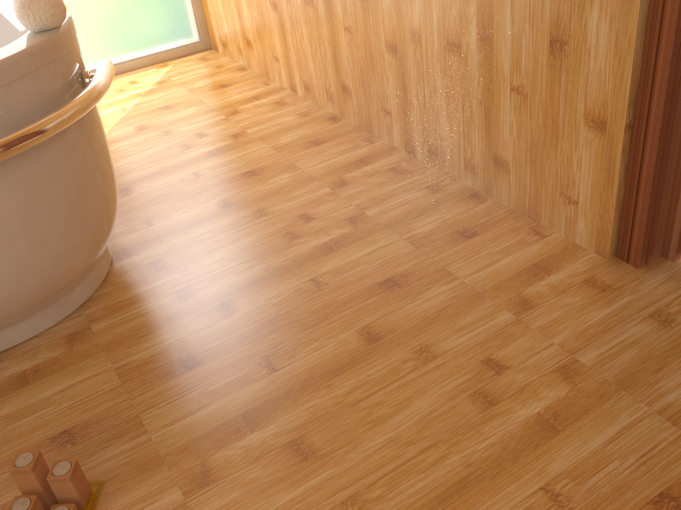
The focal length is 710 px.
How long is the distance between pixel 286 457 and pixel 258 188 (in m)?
1.14

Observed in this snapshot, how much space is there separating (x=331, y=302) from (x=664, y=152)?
33.6 inches

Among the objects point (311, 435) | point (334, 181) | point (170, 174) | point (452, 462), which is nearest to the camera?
point (452, 462)

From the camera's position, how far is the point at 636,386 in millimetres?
1422

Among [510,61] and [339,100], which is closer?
[510,61]

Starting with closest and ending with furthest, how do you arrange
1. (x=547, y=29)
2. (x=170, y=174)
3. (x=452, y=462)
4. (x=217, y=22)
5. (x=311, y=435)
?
(x=452, y=462), (x=311, y=435), (x=547, y=29), (x=170, y=174), (x=217, y=22)

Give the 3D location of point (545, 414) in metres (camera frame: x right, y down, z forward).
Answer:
(0.41, 0.32, 1.39)

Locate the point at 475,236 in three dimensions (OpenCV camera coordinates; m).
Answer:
(0.37, -0.05, 1.95)

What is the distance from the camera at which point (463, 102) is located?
2053 millimetres

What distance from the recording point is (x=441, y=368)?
153 cm

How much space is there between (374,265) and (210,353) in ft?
1.64

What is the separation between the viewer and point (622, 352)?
1507mm

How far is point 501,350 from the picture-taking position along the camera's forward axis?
5.10ft

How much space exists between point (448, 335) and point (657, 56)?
29.4 inches

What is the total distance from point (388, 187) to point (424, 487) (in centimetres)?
115

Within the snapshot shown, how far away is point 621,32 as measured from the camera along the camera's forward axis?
4.92 ft

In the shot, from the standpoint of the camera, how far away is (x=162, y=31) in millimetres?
3573

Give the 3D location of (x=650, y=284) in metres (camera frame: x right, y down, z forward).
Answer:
(0.75, 0.07, 1.69)

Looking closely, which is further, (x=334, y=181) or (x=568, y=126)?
(x=334, y=181)

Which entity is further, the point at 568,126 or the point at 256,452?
the point at 568,126

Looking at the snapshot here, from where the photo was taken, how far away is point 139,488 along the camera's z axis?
1.35 metres

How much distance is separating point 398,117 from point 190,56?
65.2 inches

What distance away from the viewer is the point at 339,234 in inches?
80.2
